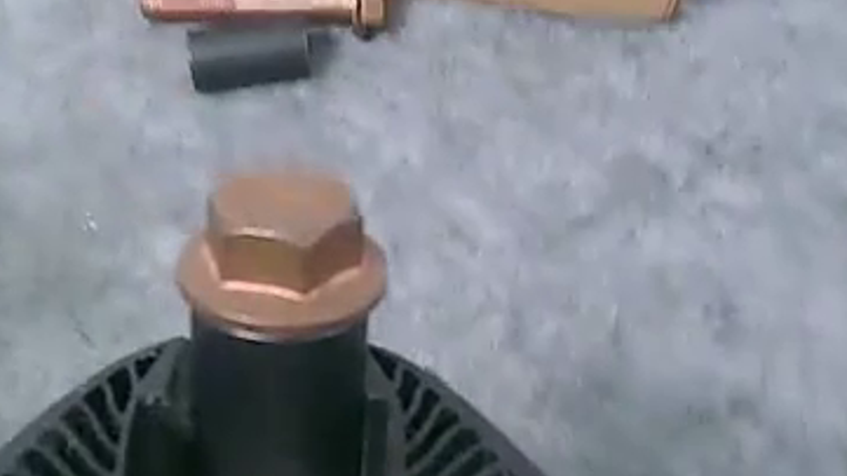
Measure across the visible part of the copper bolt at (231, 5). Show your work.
Real span ≈ 7.4 cm
Opposite edges: (139, 5), (385, 5)
Span in the image = 385 - 139 = 246 px
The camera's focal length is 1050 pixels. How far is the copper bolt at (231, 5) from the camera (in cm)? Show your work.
Depth = focal length * real span / span in the image = 1050 * 7.4 / 246 = 31.6 cm
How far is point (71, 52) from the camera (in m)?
0.316
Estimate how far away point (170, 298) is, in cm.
26.8
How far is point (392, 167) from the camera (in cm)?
28.7
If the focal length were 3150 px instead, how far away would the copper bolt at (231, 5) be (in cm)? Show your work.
Depth = focal length * real span / span in the image = 3150 * 7.4 / 246 = 94.8 cm
